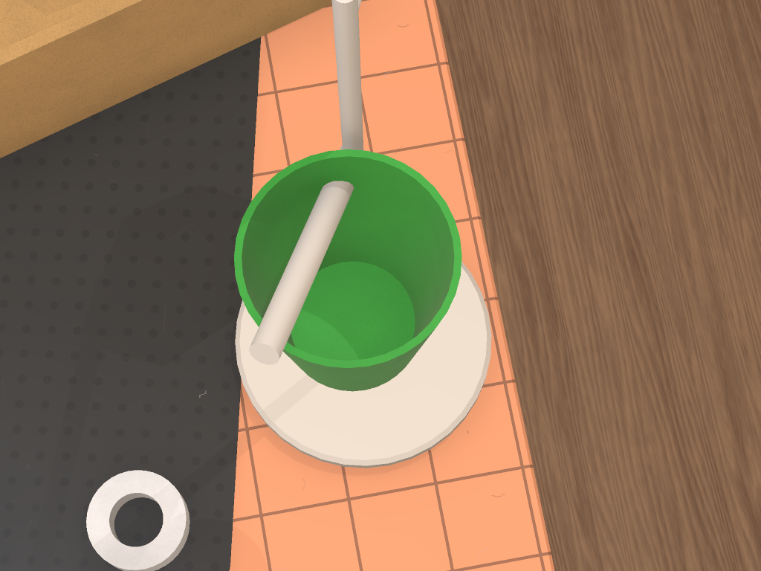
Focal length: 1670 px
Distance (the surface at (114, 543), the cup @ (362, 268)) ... 12 in
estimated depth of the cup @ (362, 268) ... 30 in
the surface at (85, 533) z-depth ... 40 in
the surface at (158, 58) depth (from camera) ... 41 in
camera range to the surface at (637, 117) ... 81 in
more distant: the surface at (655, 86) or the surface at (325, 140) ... the surface at (655, 86)
